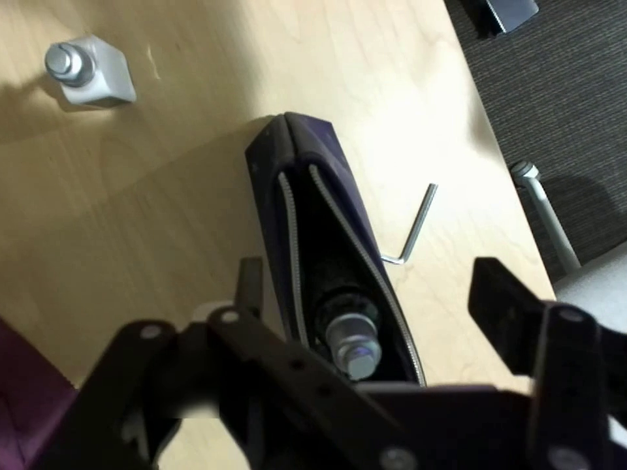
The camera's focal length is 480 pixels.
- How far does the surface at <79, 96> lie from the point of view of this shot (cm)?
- ~23.7 centimeters
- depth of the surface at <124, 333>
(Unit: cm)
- ~11.0 centimeters
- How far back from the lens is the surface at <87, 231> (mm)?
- ~306 millimeters
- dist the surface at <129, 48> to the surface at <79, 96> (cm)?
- ~6.7 centimeters
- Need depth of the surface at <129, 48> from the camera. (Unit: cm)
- ~28.8 centimeters
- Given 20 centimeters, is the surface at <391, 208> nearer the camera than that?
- No
